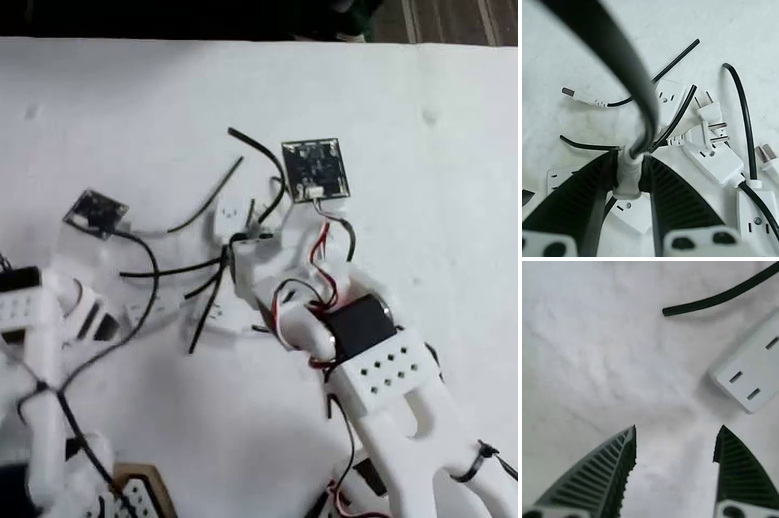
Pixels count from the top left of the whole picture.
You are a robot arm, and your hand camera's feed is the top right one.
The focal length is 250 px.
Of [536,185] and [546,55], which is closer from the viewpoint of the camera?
[536,185]

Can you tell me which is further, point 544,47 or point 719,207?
point 544,47

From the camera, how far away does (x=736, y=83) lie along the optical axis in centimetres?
25.2

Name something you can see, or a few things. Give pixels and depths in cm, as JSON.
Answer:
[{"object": "white outlet socket", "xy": [631, 210], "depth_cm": 22.3}, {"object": "thin lead", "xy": [577, 95], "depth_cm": 27.7}, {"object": "white two-prong plug", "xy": [627, 181], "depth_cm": 12.6}]

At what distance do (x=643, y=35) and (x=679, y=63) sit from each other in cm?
6.4

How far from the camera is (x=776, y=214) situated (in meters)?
0.200

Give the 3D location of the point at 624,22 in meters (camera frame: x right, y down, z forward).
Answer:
(-0.034, -0.137, 0.324)

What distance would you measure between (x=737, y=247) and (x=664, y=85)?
20.1 cm

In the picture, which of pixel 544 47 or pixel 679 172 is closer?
pixel 679 172

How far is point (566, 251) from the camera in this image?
0.228ft

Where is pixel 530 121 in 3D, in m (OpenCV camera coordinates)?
(-0.148, -0.009, 0.303)

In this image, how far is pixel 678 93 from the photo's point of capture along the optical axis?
0.830 feet

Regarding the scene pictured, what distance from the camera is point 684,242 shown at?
0.251 feet

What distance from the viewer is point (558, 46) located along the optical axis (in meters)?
0.338

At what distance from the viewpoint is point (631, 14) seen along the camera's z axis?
0.326m

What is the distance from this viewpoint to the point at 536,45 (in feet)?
1.142

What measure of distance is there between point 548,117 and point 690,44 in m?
0.187
